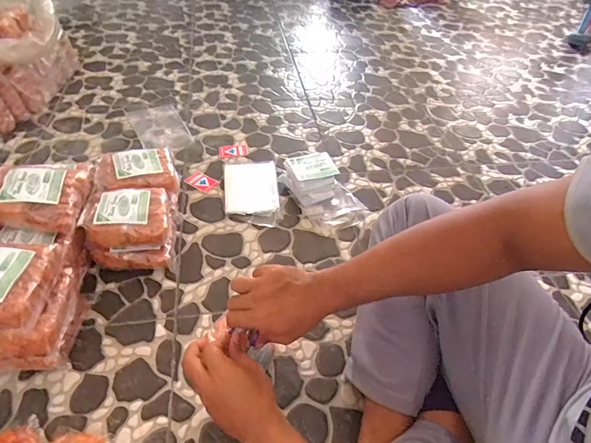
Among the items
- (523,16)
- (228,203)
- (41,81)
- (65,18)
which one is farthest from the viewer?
(523,16)

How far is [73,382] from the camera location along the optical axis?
0.64 m

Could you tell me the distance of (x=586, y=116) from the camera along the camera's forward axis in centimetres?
129.5

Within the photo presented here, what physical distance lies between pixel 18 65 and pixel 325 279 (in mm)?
1096

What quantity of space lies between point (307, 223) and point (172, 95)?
2.385ft

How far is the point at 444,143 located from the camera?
1.19 meters

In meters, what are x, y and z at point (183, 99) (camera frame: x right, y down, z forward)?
(-0.371, -0.408, 1.285)

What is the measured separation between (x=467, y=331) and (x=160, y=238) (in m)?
0.56

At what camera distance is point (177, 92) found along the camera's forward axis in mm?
1314

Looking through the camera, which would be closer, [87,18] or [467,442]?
[467,442]

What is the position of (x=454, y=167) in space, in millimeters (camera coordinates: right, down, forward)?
(466, -157, 1101)

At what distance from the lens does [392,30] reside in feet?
6.05

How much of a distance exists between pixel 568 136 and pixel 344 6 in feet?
4.42

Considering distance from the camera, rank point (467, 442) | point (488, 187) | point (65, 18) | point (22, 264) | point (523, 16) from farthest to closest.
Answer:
point (523, 16), point (65, 18), point (488, 187), point (22, 264), point (467, 442)

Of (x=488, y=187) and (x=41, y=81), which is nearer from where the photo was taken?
(x=488, y=187)

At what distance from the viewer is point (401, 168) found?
3.566ft

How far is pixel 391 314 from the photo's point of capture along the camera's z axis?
575 mm

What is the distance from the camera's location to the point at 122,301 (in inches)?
29.65

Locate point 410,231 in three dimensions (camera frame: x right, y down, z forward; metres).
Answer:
(0.139, 0.012, 0.455)

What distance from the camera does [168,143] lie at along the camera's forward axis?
1108 mm

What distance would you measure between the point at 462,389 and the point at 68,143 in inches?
44.26

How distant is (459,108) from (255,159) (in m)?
0.78

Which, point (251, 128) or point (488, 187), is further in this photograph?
point (251, 128)
